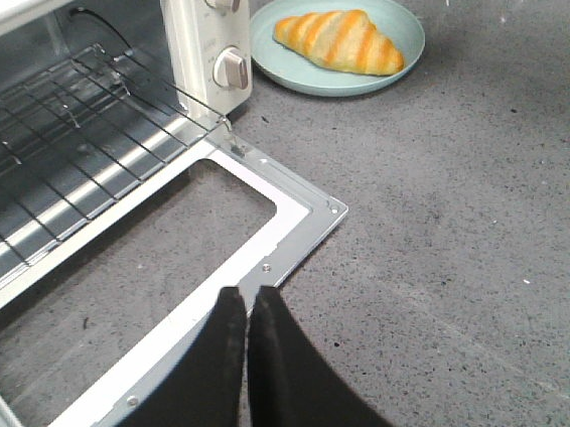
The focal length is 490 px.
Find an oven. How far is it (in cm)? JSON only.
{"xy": [88, 85], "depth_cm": 49.2}
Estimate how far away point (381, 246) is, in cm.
39.8
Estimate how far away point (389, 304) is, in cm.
36.3
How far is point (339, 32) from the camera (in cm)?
53.4
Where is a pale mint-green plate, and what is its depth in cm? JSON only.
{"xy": [284, 65], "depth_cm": 56.0}
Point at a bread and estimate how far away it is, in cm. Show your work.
Position in the image: (342, 40)
Endpoints: (274, 32), (394, 45)
Span in pixels = sqrt((394 - 274)^2 + (45 - 32)^2) = 121 px
Real span: about 14.1 cm
Distance from the camera = focal length * real span / span in pixels = 490 * 14.1 / 121 = 57.1 cm
